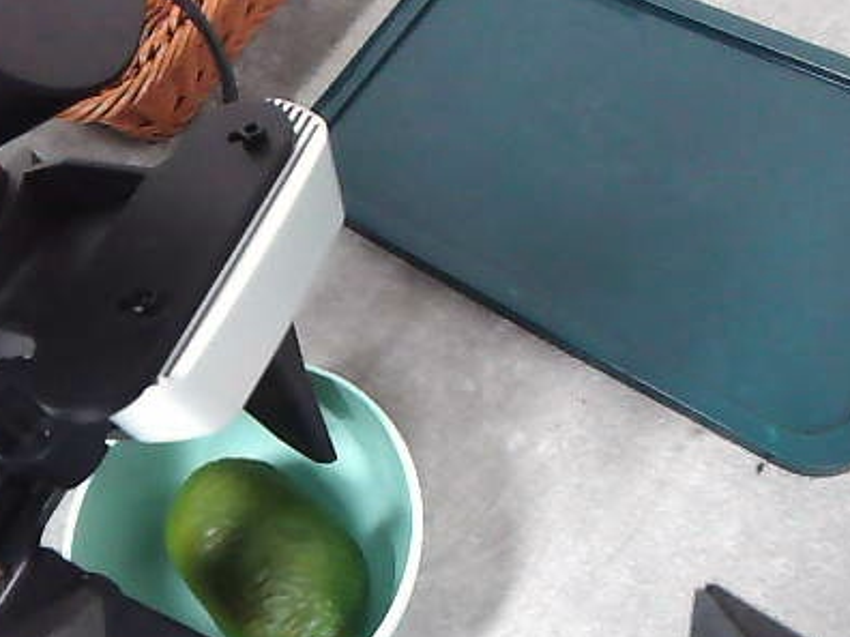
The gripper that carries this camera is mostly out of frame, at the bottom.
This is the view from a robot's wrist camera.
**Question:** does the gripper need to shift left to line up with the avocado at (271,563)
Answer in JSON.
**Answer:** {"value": true}

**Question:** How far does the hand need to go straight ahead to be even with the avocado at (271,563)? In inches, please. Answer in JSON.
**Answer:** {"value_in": 6.5}

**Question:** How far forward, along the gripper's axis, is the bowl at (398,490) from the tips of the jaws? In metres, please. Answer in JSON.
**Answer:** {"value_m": 0.191}

